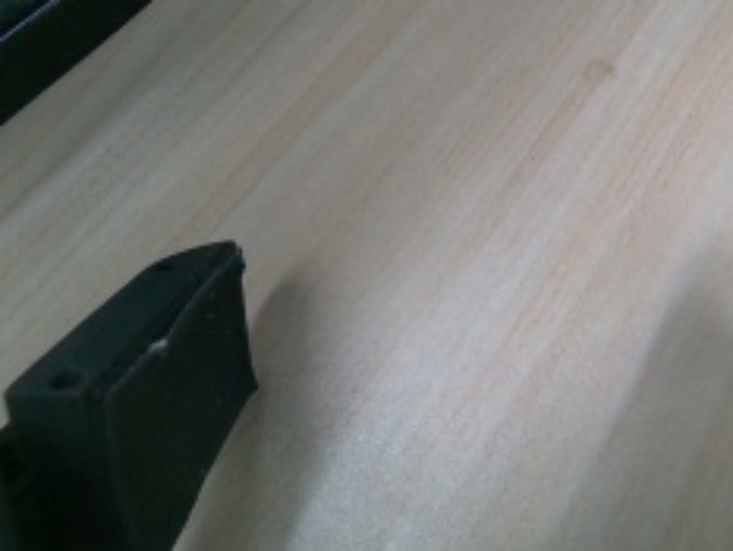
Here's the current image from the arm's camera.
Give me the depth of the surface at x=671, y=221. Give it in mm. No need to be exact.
110 mm
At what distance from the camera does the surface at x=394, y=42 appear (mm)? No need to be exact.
132 mm
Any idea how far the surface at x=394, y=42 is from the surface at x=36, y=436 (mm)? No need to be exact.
96 mm
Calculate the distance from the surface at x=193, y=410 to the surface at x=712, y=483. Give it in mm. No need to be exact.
70 mm
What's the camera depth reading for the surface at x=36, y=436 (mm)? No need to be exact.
65 mm
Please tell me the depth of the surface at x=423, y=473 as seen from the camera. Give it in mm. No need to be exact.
97 mm
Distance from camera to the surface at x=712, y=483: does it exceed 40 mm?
yep
